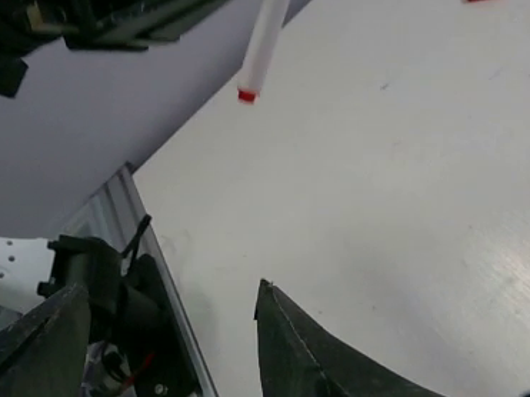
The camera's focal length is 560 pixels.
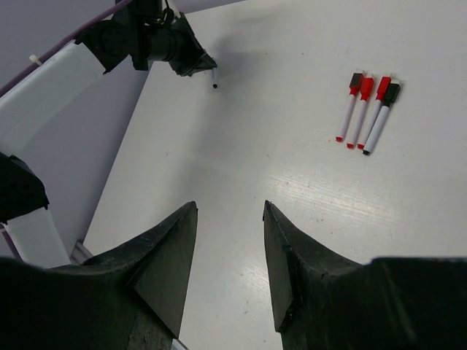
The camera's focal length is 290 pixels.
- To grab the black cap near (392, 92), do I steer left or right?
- right
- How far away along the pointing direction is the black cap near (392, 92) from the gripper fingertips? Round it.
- approx. 0.25 m
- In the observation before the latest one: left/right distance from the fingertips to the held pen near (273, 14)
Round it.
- right: 0.03 m
